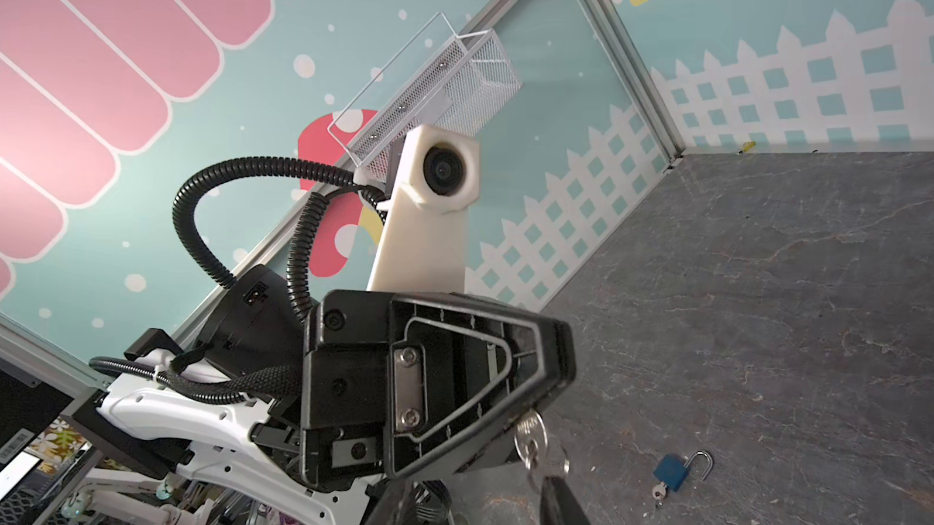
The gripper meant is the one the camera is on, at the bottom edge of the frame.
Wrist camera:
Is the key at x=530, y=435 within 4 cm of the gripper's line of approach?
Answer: Yes.
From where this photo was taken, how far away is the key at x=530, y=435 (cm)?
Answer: 12.3
